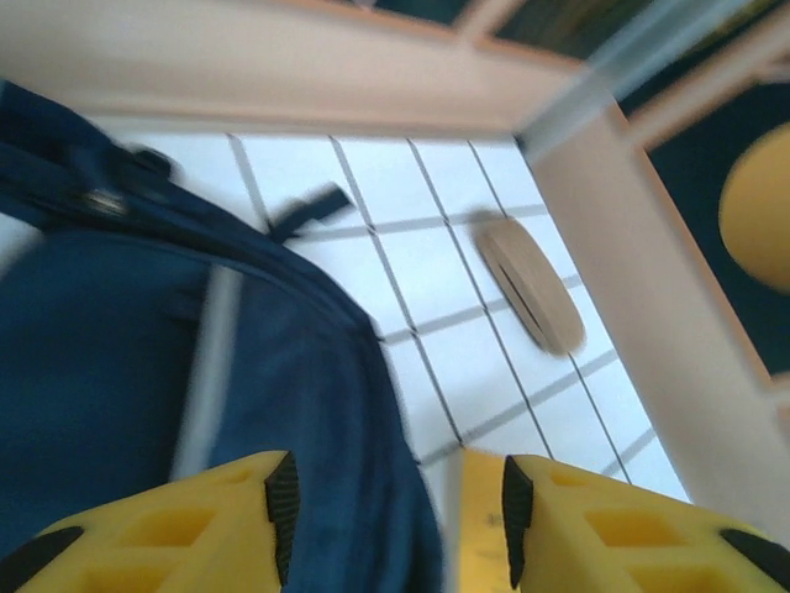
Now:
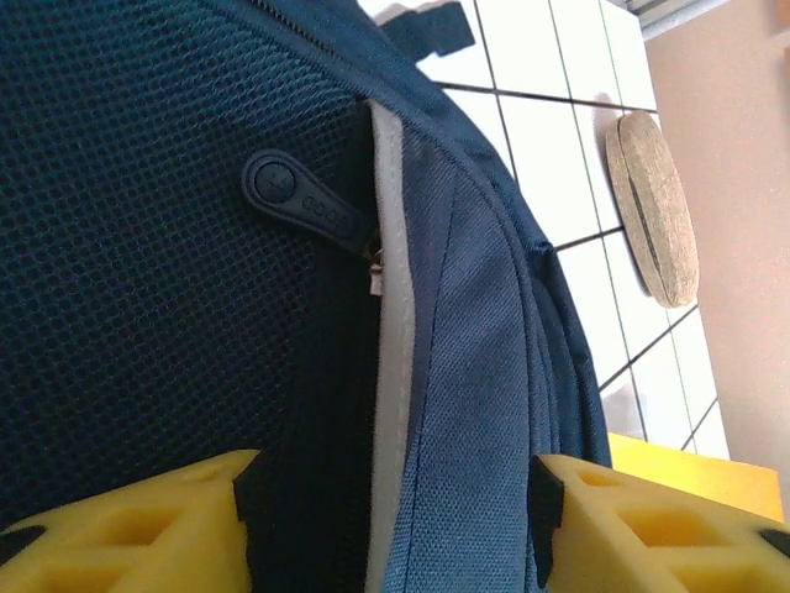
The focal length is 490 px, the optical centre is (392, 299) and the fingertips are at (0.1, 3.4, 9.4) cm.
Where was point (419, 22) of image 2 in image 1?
[302, 205]
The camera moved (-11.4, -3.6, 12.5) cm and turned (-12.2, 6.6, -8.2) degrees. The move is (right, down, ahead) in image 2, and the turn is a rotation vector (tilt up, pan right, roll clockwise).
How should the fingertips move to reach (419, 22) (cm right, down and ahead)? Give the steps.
Match in image 1: (302, 205)
Lens distortion: small
Corrected for the turn = (302, 205) rotated by (12.2, -6.6, 8.2) degrees = (257, 68)
Disparity in x = 257 − 419 = -162 px
Pixels from centre = 257 − 392 = -135 px
Depth = (focal length × move right − pixels from centre × move ahead) ÷ disparity = (490 × (-11.4) − (-135) × 12.5) ÷ (-162) = (-5586 − (-1687.5)) ÷ (-162) = -3898.5 ÷ (-162) = 24.1 cm
Right of the camera = (x − centre x) × depth ÷ focal length = (419 − 392) × 24.1 ÷ 490 = 1.3 cm
Down from the camera = (y − centre y) × depth ÷ focal length = (22 − 299) × 24.1 ÷ 490 = -13.6 cm
Offset = (right, down, depth) − fingertips = (1.3, -13.6, 24.1) − (0.1, 3.4, 9.4) = (1.2, -17.0, 14.7) cm
Would the fingertips close on that exact spot? no
